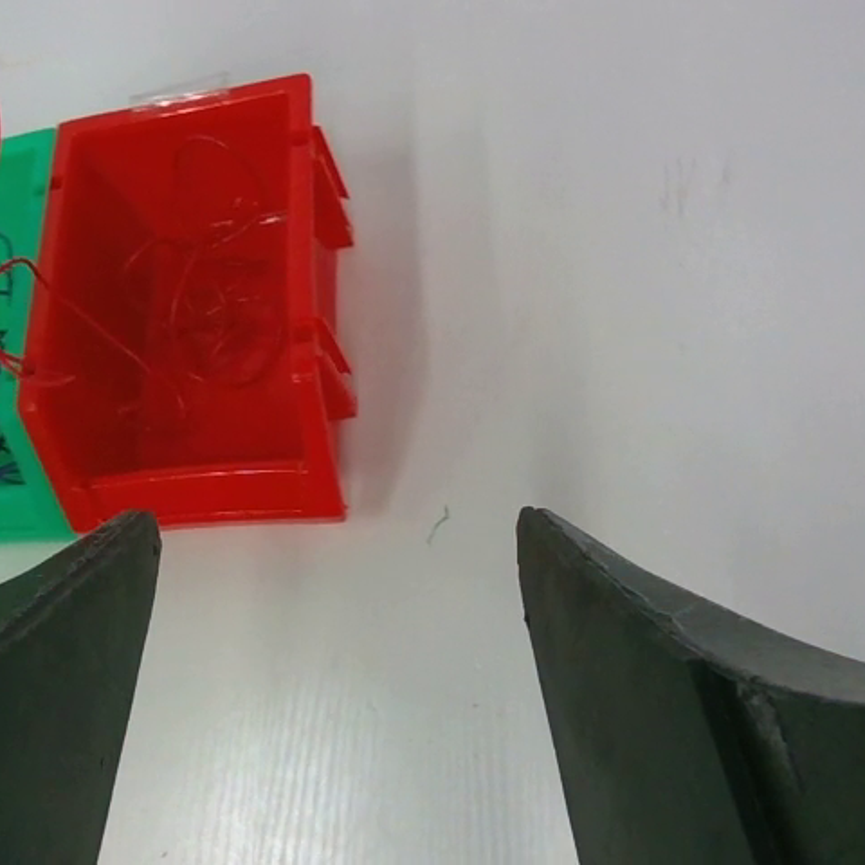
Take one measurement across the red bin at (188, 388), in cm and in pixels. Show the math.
Real span ≈ 18.1 cm
Edge pixels: (174, 102), (195, 523)
Span in pixels = sqrt((195 - 174)^2 + (523 - 102)^2) = 422 px
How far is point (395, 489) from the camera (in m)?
0.335
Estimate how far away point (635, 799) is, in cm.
9.0
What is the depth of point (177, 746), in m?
0.323
